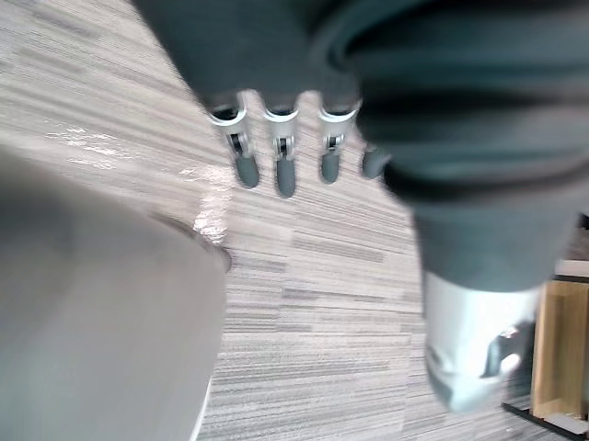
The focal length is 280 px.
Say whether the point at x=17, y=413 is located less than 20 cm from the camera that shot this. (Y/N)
Y

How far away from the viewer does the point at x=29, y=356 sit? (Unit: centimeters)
12.5 cm

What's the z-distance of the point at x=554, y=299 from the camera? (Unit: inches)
39.9 in

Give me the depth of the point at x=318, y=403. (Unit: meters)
0.682 m

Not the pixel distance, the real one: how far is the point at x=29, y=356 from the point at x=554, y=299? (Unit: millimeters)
1388 mm

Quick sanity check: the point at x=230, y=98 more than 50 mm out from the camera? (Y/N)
Y

